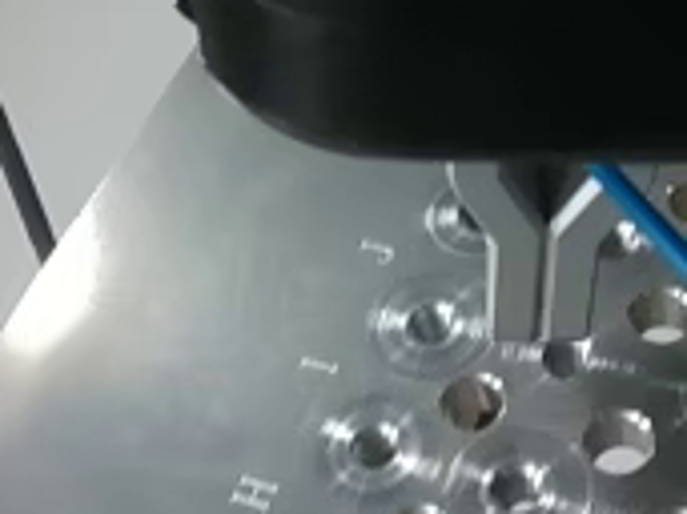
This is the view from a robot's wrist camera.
depth of the spot at (604, 423) (mm)	156
distance from camera to the spot at (435, 419) (mm)	162
depth of the spot at (339, 234) (mm)	184
the spot at (556, 467) camera depth (mm)	153
